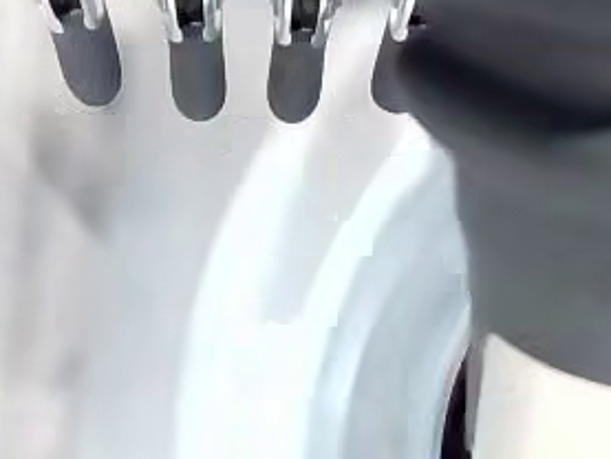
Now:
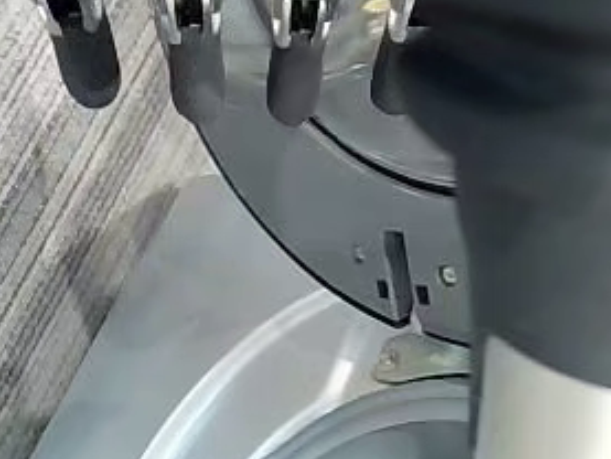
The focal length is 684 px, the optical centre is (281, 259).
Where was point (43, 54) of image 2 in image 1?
out of view
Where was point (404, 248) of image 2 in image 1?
out of view
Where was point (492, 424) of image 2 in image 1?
on the gripper
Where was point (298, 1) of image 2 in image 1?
on the gripper
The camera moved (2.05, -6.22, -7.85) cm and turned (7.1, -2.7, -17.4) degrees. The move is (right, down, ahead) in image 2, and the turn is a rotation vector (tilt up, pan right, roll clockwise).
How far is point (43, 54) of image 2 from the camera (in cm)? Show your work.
Match in image 1: out of view, so can't triangulate
Depth ~ 59.1 cm
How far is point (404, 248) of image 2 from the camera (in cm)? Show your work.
Match in image 1: out of view, so can't triangulate
Depth ~ 31.3 cm
